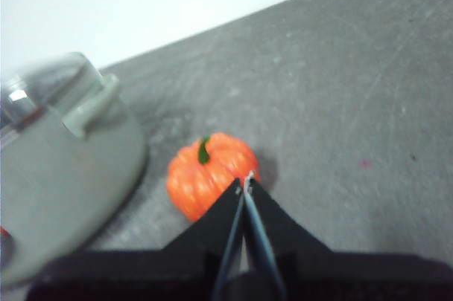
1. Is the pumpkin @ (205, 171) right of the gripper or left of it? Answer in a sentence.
The pumpkin @ (205, 171) lies to the gripper's left.
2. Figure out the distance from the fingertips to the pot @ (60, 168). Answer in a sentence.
The separation between the fingertips and the pot @ (60, 168) measures 9.1 inches.
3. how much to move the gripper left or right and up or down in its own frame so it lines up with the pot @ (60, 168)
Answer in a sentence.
The in-plane displacement from the gripper axis to the pot @ (60, 168) amounts to 6.3 inches left and 2.9 inches down.
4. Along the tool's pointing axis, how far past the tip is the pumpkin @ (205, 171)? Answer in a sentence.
The forward offset of the pumpkin @ (205, 171) from the gripper's fingertips along the approach axis is 5.2 inches.
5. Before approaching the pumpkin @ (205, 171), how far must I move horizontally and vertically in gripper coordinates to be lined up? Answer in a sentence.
The in-plane displacement from the gripper axis to the pumpkin @ (205, 171) amounts to 1.3 inches left and 2.7 inches down.
